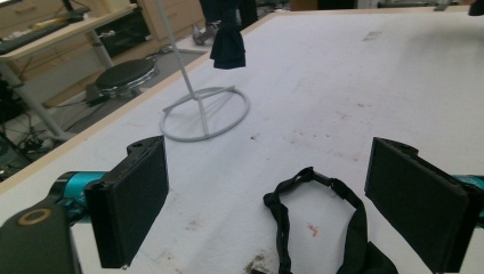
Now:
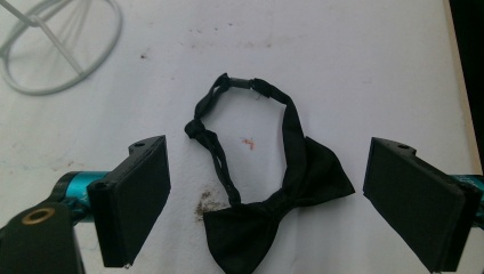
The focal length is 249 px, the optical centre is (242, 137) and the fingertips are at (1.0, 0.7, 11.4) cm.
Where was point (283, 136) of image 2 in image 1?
[347, 234]
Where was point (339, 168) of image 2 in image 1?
out of view
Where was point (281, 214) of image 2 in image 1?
out of view
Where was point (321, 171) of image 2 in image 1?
out of view
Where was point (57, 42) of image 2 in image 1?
[202, 112]
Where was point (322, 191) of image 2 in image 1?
out of view
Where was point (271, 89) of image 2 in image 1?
[347, 191]
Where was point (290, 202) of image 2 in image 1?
out of view
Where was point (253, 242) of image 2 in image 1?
out of view
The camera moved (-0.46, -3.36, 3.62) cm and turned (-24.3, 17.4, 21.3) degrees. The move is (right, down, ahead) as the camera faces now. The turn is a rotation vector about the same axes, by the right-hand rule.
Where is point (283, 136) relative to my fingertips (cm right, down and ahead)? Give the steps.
Same point in image 1: (347, 234)
Lens distortion: small
With the camera's turn undone = (347, 234) rotated by (24.3, -17.4, -21.3) degrees = (270, 97)
Parallax in y = 97 - 136 = -39 px
Pixels from centre = 97 - 137 = -40 px
Depth = (focal length × move down - pixels from centre × move ahead) / parallax = (249 × (-3.36) - (-40) × 3.62) / (-39) = (-836.64 - (-144.8)) / (-39) = -691.84 / (-39) = 17.7 cm
Right of the camera = (x - centre x) × depth / focal length = (283 - 242) × 17.7 / 249 = 2.9 cm
Down from the camera = (y - centre y) × depth / focal length = (136 - 137) × 17.7 / 249 = -0.1 cm
From the fingertips = (right, down, depth) - fingertips = (2.9, -0.1, 17.7) - (1.0, 0.7, 11.4) = (1.9, -0.8, 6.3) cm
Would the fingertips close on that exact spot? no
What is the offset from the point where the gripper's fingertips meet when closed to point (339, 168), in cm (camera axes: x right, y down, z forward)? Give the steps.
Same point in image 1: out of view, so can't triangulate
Depth by eye ≈ 15.8 cm
Right of the camera = (x - centre x) × depth / focal length = (339 - 242) × 15.8 / 249 = 6.2 cm
Down from the camera = (y - centre y) × depth / focal length = (168 - 137) × 15.8 / 249 = 2.0 cm
From the fingertips = (right, down, depth) - fingertips = (6.2, 2.0, 15.8) - (1.0, 0.7, 11.4) = (5.2, 1.3, 4.4) cm
Would the fingertips close on that exact spot? no
